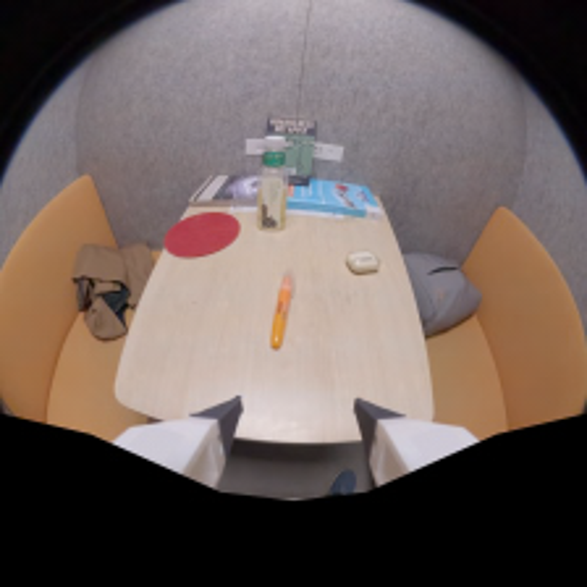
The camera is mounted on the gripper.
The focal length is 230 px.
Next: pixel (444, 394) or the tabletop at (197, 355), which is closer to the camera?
the tabletop at (197, 355)
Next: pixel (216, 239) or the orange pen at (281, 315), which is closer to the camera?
the orange pen at (281, 315)
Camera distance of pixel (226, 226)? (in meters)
0.474 meters
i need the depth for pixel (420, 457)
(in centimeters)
5.5 centimeters
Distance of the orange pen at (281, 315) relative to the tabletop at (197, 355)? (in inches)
5.0 inches
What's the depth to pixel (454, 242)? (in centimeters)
77.8 centimeters
